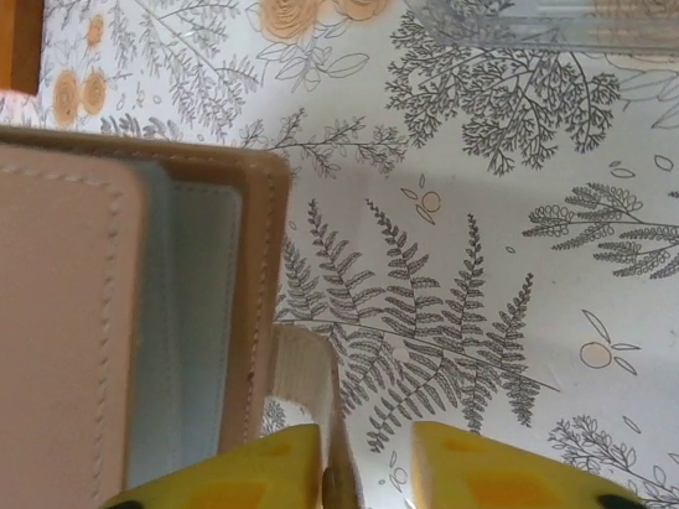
(1) Along the viewing direction, how far away is the spot at pixel (421, 446)?
Solution: 8.0 centimeters
(2) I need the actual distance from the spot at pixel (340, 86) to the spot at pixel (239, 58), not the on-screen one.
Solution: 6.6 centimeters
(3) what depth is the spot at pixel (409, 213) at
Solution: 17.9 centimeters
(4) The spot at pixel (578, 180) or the spot at pixel (340, 86): which one is nearer the camera?
Solution: the spot at pixel (578, 180)
(5) What's the range from the camera to the spot at pixel (239, 58)?
Solution: 23.5 centimeters
(6) What distance separates the spot at pixel (600, 193) from the camera?
Solution: 13.9 centimeters
